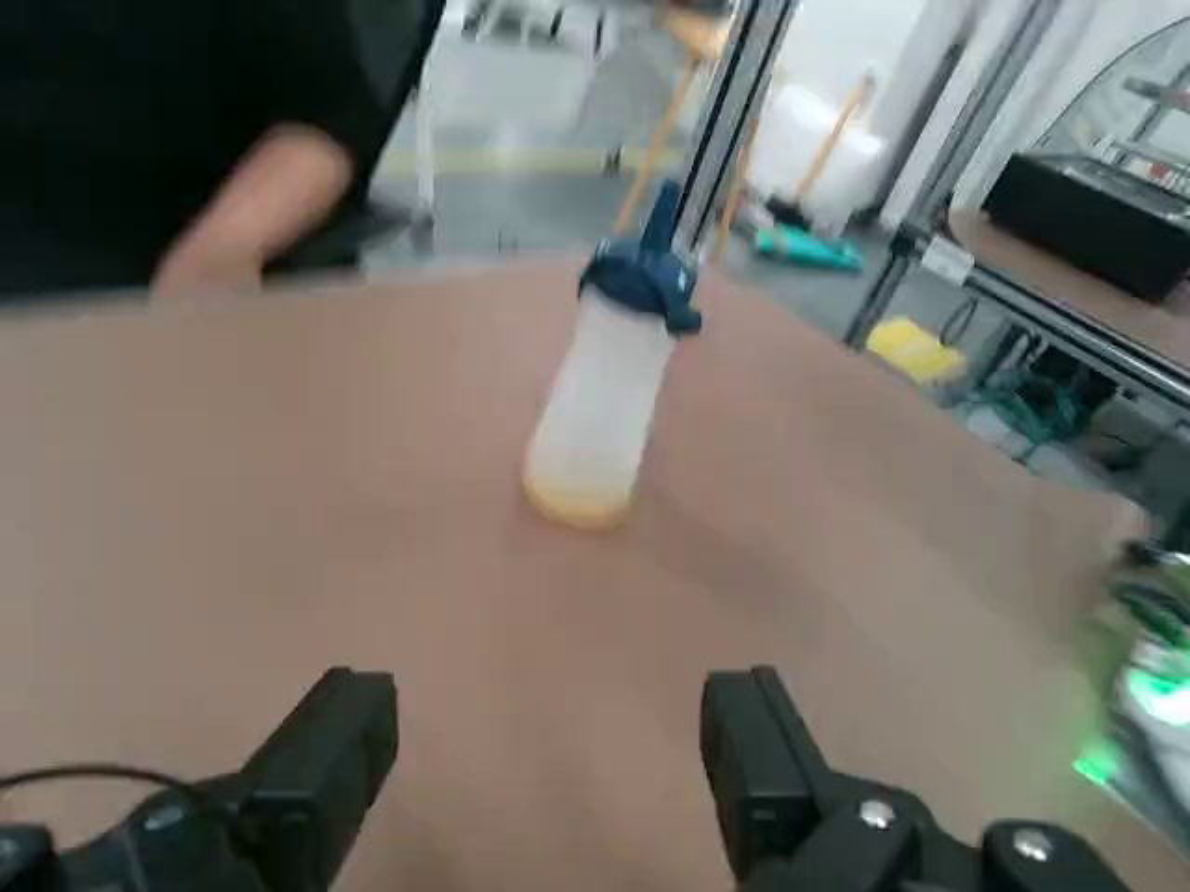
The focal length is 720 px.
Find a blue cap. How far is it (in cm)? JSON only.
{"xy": [634, 274], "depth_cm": 33.2}
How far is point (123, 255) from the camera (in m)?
0.759
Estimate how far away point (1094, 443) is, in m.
2.447
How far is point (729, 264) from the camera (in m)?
2.901
